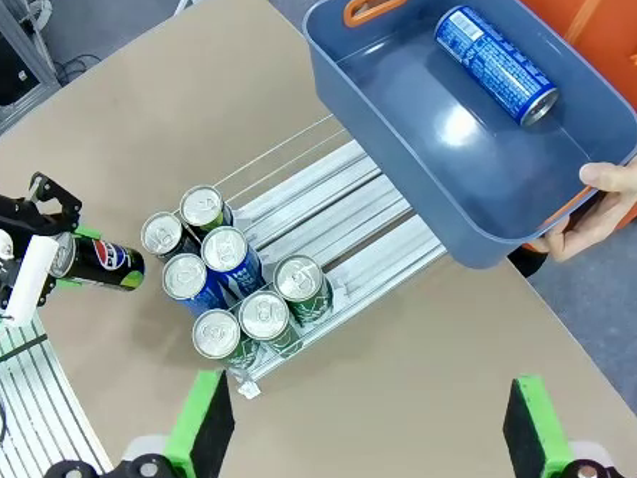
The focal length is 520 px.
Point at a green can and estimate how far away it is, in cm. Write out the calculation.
Pixel: (301, 282)
Edge pixels: (287, 300), (324, 275)
Apparent size = √((324 − 287)² + (300 − 275)²) = 45 px
Physical size ≈ 4.6 cm
Distance = focal length × physical size / apparent size = 520 × 4.6 / 45 = 53.2 cm
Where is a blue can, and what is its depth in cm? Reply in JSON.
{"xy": [190, 285], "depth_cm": 53.1}
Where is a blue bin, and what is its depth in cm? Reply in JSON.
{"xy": [491, 182], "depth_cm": 49.6}
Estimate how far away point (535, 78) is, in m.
0.47
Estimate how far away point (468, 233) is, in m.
0.40
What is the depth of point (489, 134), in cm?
51.3
